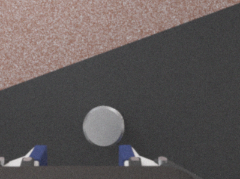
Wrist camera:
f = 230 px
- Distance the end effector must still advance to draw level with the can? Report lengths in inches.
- 8.4 inches
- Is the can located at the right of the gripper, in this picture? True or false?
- True
